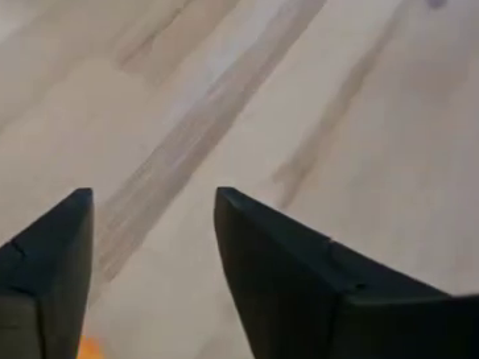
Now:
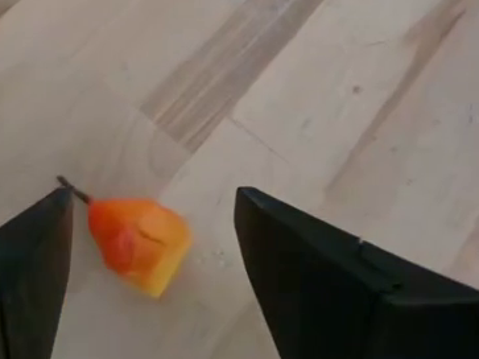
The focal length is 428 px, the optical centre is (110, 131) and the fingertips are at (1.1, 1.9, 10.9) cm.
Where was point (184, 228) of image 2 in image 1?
[95, 350]
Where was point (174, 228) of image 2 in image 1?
[88, 351]
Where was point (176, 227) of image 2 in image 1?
[89, 350]
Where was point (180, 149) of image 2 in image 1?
[101, 278]
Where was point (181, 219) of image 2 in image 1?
[95, 342]
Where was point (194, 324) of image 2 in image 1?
out of view
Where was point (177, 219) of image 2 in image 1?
[91, 344]
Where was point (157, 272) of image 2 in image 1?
out of view
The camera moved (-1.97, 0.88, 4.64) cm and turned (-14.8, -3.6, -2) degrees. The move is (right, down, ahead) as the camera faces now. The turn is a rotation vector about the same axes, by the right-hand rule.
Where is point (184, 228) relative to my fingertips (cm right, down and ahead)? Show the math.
Match in image 1: (95, 350)
Lens distortion: small
Without the rotation = (95, 350) rotated by (14.8, 3.6, 2) degrees = (117, 224)
Parallax in x = 117 − 184 = -67 px
Pixels from centre = 117 − 110 = 7 px
Depth = (focal length × move right − pixels from centre × move ahead) / parallax = (428 × (-1.97) − 7 × 4.64) / (-67) = (-843.16 − 32.48) / (-67) = -875.64 / (-67) = 13.1 cm
Right of the camera = (x − centre x) × depth / focal length = (184 − 110) × 13.1 / 428 = 2.3 cm
Down from the camera = (y − centre y) × depth / focal length = (228 − 131) × 13.1 / 428 = 3.0 cm
From the fingertips = (right, down, depth) − fingertips = (2.3, 3.0, 13.1) − (1.1, 1.9, 10.9) = (1.2, 1.1, 2.2) cm
Would closing now pinch that exact spot? no
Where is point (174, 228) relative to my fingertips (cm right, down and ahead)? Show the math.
Match in image 1: (88, 351)
Lens distortion: small
Without the rotation = (88, 351) rotated by (14.8, 3.6, 2) degrees = (111, 225)
Parallax in x = 111 − 174 = -63 px
Pixels from centre = 111 − 110 = 1 px
Depth = (focal length × move right − pixels from centre × move ahead) / parallax = (428 × (-1.97) − 1 × 4.64) / (-63) = (-843.16 − 4.64) / (-63) = -847.8 / (-63) = 13.5 cm
Right of the camera = (x − centre x) × depth / focal length = (174 − 110) × 13.5 / 428 = 2.0 cm
Down from the camera = (y − centre y) × depth / focal length = (228 − 131) × 13.5 / 428 = 3.1 cm
From the fingertips = (right, down, depth) − fingertips = (2.0, 3.1, 13.5) − (1.1, 1.9, 10.9) = (0.9, 1.2, 2.6) cm
Would closing now pinch that exact spot? no
